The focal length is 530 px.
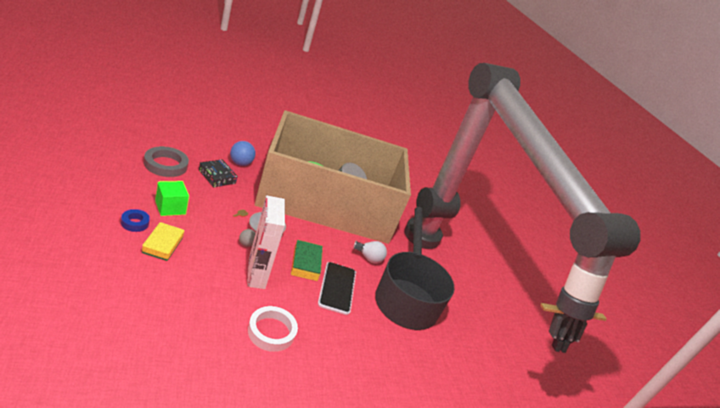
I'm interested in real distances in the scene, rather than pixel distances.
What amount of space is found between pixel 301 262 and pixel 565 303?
1.913 ft

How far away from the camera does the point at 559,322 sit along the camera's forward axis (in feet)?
3.467

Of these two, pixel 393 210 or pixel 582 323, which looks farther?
pixel 393 210

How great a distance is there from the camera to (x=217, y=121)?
5.623 feet

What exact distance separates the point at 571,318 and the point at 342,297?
1.617 feet

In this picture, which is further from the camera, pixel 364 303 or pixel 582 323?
pixel 364 303

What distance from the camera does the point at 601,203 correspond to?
3.340 feet

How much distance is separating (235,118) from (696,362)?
1561 millimetres

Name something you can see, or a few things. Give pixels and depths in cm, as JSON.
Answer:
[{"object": "bulb", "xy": [372, 251], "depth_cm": 135.0}, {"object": "box", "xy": [217, 172], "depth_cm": 143.8}, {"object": "pot", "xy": [416, 283], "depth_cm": 135.9}]

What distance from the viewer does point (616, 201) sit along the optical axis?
2237 millimetres

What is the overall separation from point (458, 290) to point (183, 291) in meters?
0.694

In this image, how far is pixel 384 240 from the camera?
146.8 cm

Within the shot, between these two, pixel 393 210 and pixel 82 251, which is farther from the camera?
pixel 393 210

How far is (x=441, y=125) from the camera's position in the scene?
229.7cm

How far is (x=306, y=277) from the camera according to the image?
125.3 centimetres

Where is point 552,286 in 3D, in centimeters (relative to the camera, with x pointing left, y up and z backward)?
(-56.5, -24.1, -156.4)

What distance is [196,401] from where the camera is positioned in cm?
92.1

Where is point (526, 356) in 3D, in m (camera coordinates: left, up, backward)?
(-0.402, -0.367, -1.282)
